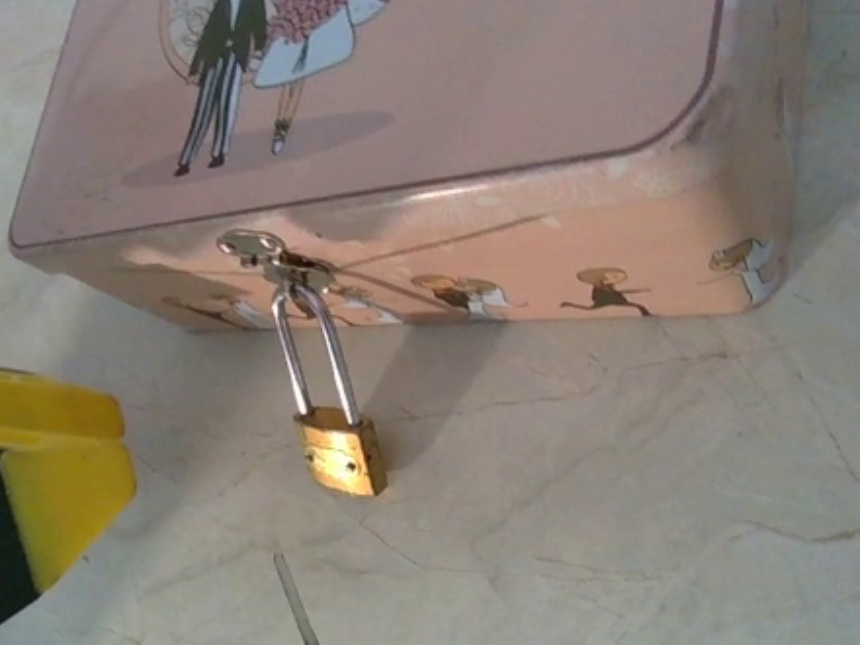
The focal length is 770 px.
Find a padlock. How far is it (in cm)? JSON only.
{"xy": [337, 436], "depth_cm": 24.8}
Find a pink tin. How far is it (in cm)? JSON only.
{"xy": [511, 133], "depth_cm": 16.0}
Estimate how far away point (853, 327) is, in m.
0.188
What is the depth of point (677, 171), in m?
0.144
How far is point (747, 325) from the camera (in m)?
0.203
